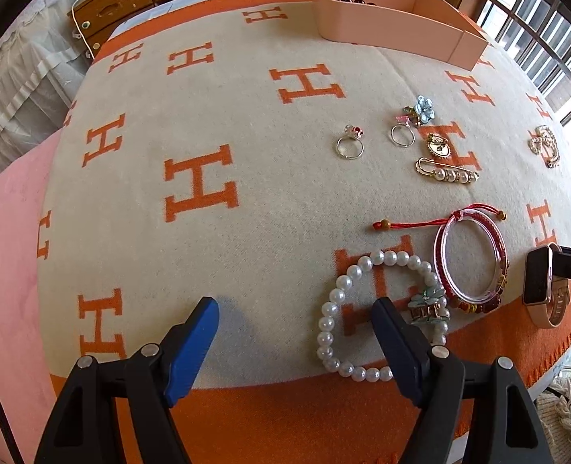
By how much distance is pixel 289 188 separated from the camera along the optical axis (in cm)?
13.6

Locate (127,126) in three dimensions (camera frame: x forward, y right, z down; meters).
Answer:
(0.159, -0.130, -0.086)

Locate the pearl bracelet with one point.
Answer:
(345, 314)

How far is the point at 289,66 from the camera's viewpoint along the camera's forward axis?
16.7cm

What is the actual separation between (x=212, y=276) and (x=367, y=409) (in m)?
0.110

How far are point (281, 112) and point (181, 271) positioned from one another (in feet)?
0.386

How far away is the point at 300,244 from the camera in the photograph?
127 mm

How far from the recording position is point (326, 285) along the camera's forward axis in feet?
0.397

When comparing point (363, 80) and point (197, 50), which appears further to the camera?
point (197, 50)

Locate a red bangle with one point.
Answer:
(471, 266)

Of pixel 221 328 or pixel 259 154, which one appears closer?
pixel 221 328

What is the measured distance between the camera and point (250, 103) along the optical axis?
15.6 centimetres

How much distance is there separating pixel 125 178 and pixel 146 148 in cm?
2.6

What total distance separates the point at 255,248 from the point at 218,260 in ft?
0.069

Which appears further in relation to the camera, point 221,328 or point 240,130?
point 240,130

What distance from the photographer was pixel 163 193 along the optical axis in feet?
0.456

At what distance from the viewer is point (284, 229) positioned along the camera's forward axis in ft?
0.425

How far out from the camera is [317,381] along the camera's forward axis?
0.107 m

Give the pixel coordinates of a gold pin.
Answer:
(447, 171)

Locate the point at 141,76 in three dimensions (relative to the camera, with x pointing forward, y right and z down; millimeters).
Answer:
(178, -143, -154)
